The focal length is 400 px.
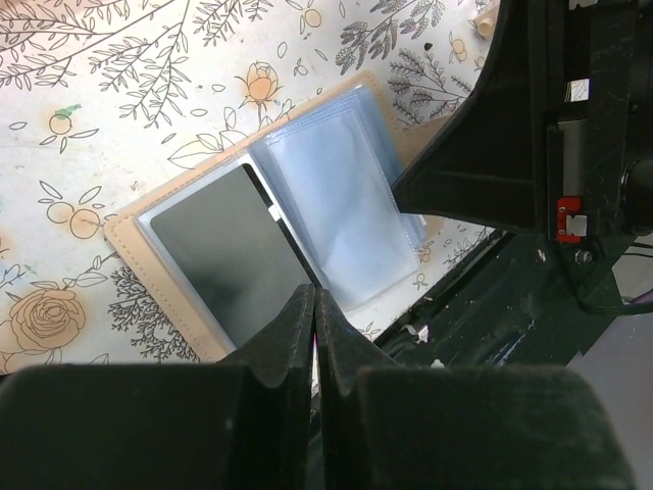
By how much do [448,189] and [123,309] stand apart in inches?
6.33

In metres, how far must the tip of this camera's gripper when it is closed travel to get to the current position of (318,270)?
0.060

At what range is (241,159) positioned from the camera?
7.44 inches

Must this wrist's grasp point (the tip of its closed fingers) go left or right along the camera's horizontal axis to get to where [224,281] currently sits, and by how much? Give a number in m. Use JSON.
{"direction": "left", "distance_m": 0.042}

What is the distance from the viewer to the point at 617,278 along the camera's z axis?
33.6 cm

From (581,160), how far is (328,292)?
0.327ft

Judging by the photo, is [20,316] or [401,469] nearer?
[401,469]

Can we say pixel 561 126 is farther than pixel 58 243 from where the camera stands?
No

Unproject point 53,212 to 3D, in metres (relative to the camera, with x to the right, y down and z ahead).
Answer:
(-0.111, -0.015, 0.165)

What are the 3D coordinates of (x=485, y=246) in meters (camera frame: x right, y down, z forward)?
(0.113, -0.001, 0.272)

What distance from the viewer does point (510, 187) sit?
17.1 cm

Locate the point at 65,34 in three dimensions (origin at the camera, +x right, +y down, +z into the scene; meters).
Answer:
(-0.105, -0.088, 0.163)

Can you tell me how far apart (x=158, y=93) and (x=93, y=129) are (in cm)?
3.2

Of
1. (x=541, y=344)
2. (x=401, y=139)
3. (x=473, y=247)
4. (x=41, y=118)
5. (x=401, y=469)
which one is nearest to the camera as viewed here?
(x=401, y=469)

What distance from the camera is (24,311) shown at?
6.42 inches

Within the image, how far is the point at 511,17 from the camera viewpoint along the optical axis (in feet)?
0.436

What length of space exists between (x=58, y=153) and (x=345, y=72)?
0.145 m

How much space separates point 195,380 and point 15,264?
0.560 ft

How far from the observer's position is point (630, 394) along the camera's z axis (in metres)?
0.353

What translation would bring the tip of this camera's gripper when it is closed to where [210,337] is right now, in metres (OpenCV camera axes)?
(-0.049, 0.024, 0.039)

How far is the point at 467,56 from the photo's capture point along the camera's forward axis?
0.251 meters

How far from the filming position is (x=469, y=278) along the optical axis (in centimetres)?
26.9

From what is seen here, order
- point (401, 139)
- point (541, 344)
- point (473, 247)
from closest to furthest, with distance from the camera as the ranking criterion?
1. point (401, 139)
2. point (473, 247)
3. point (541, 344)

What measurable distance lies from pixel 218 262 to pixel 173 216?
29 mm

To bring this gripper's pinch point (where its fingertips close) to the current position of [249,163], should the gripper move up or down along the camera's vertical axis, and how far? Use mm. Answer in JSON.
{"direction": "up", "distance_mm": 58}

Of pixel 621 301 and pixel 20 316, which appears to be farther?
pixel 621 301

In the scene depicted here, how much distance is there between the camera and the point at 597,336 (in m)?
0.326
